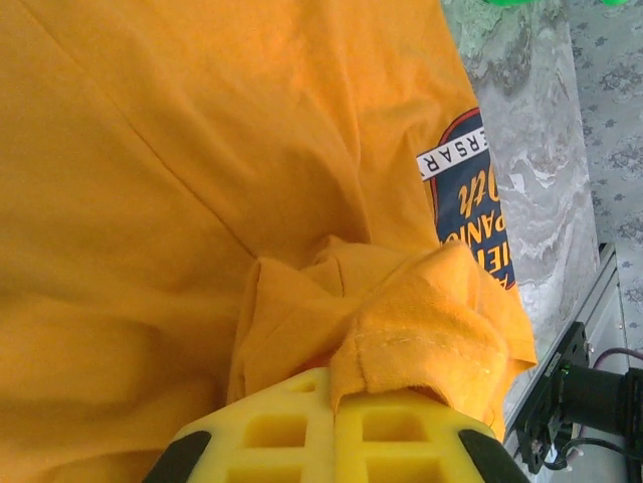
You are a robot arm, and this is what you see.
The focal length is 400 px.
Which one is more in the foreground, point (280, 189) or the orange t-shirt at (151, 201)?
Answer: orange t-shirt at (151, 201)
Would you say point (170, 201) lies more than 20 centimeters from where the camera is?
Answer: no
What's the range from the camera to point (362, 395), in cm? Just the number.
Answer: 7.4
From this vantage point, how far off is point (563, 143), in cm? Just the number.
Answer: 47.6
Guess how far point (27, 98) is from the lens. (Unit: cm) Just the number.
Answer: 12.7
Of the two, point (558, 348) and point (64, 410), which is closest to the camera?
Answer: point (64, 410)
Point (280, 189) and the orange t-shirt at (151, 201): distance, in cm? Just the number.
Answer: 5.6
